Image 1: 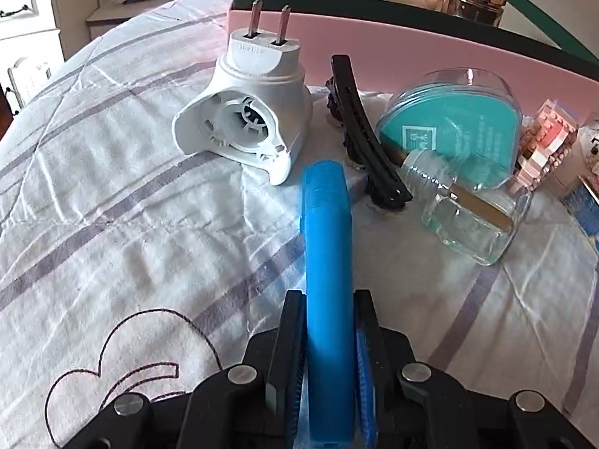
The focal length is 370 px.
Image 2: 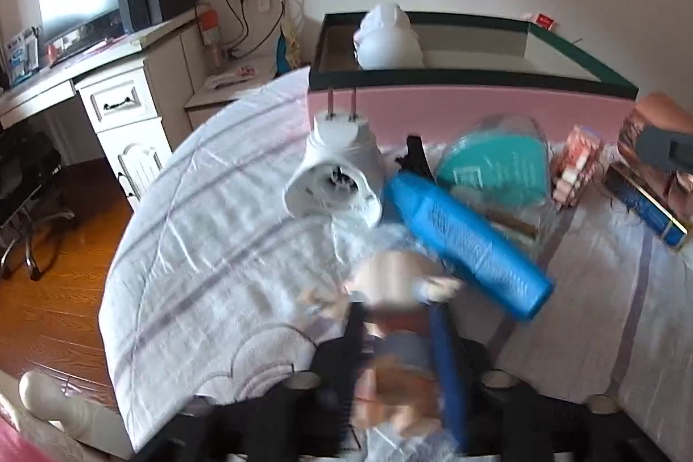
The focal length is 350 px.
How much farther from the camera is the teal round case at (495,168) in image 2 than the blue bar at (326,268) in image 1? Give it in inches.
3.2
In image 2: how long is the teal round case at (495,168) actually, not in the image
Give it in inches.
2.3
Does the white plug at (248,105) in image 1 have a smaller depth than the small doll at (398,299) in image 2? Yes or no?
no
